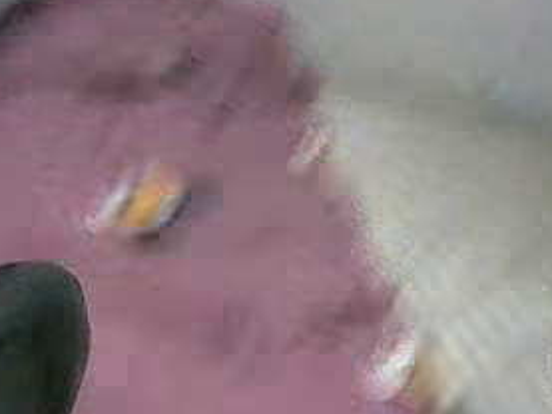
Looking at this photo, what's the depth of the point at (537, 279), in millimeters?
917mm.

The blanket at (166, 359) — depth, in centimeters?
58.5cm.

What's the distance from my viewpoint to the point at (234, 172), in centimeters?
94.2cm.

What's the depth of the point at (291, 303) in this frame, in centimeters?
68.9cm.

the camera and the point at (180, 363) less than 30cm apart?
No.

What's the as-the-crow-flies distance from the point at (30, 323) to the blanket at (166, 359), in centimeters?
51.4cm.

